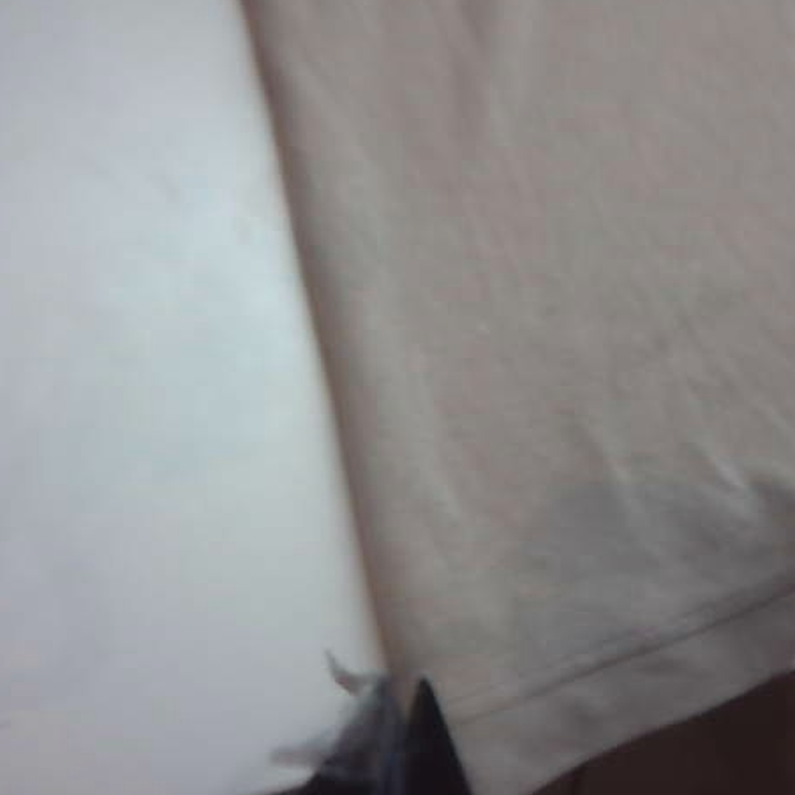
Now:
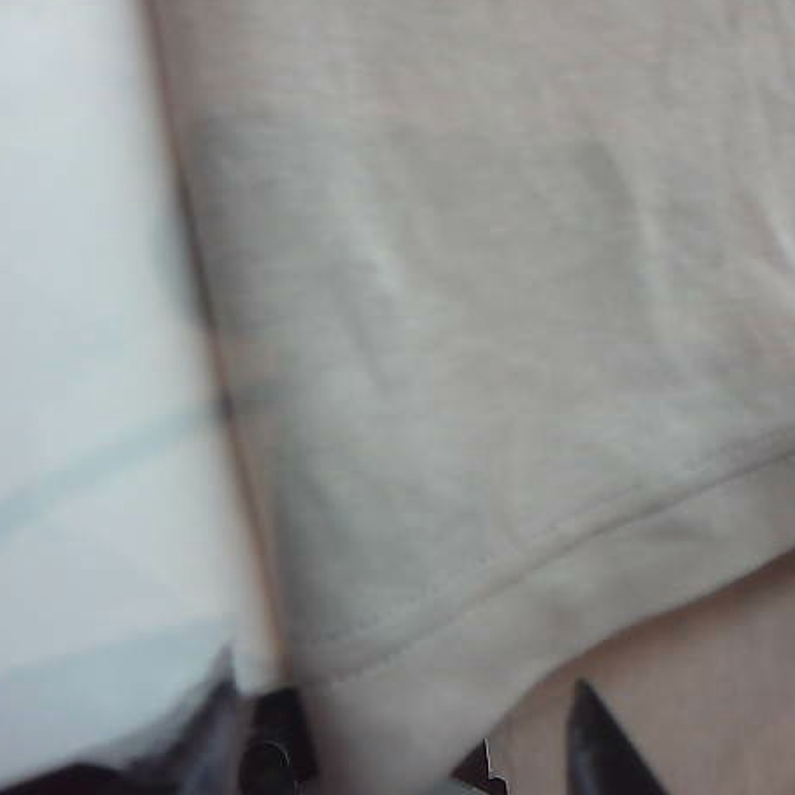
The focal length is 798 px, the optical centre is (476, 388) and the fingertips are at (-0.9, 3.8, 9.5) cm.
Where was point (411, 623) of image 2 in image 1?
[479, 706]
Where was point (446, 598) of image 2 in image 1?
[501, 694]
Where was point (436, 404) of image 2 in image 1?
[486, 579]
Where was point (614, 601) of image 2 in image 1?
[626, 714]
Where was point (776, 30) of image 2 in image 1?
[696, 346]
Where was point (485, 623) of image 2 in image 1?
[530, 715]
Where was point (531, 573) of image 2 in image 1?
[559, 687]
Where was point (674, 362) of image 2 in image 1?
[650, 552]
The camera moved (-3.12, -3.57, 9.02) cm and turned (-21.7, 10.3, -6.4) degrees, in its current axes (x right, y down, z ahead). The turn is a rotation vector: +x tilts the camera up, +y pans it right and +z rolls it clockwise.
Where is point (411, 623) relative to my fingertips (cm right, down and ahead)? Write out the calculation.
In image 1: (479, 706)
Lens distortion: small
Corrected for the turn = (479, 706) rotated by (21.7, -10.3, 6.4) degrees = (320, 381)
Parallax in y = 381 - 623 = -242 px
Pixels from centre = 381 - 388 = -7 px
Depth = (focal length * move down - pixels from centre * move ahead) / parallax = (798 * (-3.57) - (-7) * 9.02) / (-242) = (-2848.86 - (-63.14)) / (-242) = -2785.72 / (-242) = 11.5 cm
Right of the camera = (x - centre x) * depth / focal length = (411 - 476) * 11.5 / 798 = -0.9 cm
Down from the camera = (y - centre y) * depth / focal length = (623 - 388) * 11.5 / 798 = 3.4 cm
Offset = (right, down, depth) - fingertips = (-0.9, 3.4, 11.5) - (-0.9, 3.8, 9.5) = (0.0, -0.4, 2.0) cm
Between the fingers? no
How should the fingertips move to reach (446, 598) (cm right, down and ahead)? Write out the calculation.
In image 1: (501, 694)
Lens distortion: small
Corrected for the turn = (501, 694) rotated by (21.7, -10.3, 6.4) degrees = (342, 373)
Parallax in y = 373 - 598 = -225 px
Pixels from centre = 373 - 388 = -15 px
Depth = (focal length * move down - pixels from centre * move ahead) / parallax = (798 * (-3.57) - (-15) * 9.02) / (-225) = (-2848.86 - (-135.3)) / (-225) = -2713.56 / (-225) = 12.1 cm
Right of the camera = (x - centre x) * depth / focal length = (446 - 476) * 12.1 / 798 = -0.5 cm
Down from the camera = (y - centre y) * depth / focal length = (598 - 388) * 12.1 / 798 = 3.2 cm
Offset = (right, down, depth) - fingertips = (-0.5, 3.2, 12.1) - (-0.9, 3.8, 9.5) = (0.4, -0.6, 2.6) cm
Between the fingers? no
